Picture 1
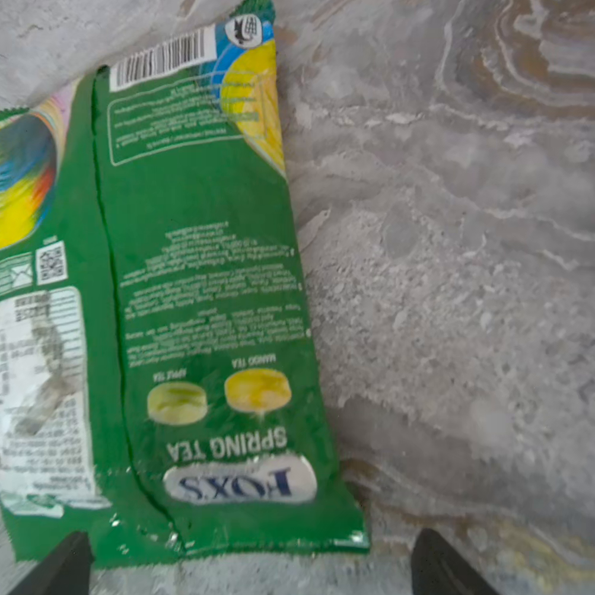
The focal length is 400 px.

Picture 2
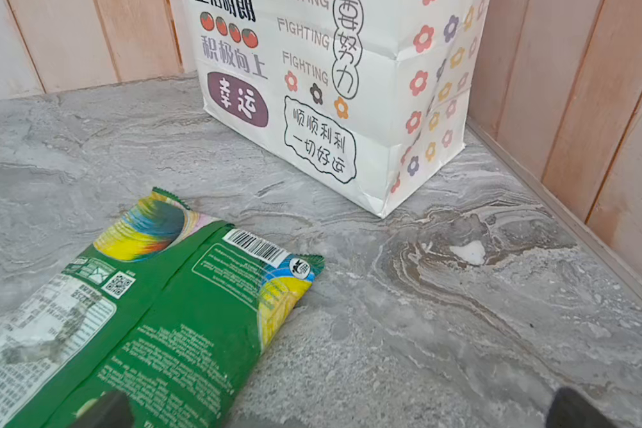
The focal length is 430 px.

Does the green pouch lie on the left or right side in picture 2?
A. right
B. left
B

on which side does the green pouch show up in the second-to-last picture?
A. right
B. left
B

